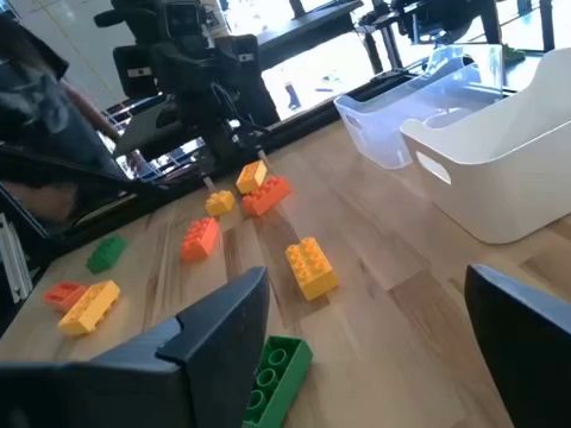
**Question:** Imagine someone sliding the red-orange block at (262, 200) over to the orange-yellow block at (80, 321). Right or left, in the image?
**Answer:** left

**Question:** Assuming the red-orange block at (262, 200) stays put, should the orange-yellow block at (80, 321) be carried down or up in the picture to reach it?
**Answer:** up

